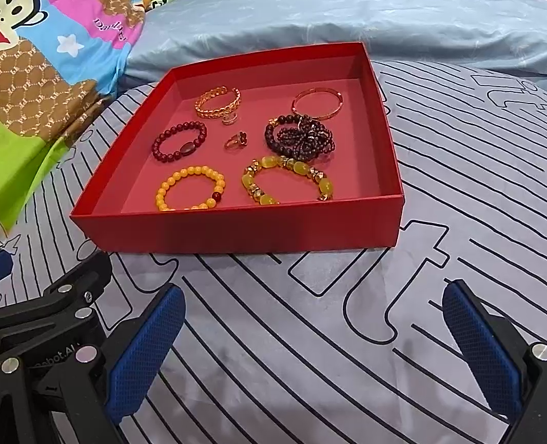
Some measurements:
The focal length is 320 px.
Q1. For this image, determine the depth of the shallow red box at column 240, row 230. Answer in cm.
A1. 19.9 centimeters

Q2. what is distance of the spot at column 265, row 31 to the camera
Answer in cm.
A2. 43.5 centimeters

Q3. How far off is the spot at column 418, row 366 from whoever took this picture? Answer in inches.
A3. 6.0 inches

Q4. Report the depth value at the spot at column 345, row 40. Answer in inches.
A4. 16.3 inches

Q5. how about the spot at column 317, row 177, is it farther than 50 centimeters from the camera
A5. No

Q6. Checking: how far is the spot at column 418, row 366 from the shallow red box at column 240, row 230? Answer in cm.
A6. 13.4 centimeters

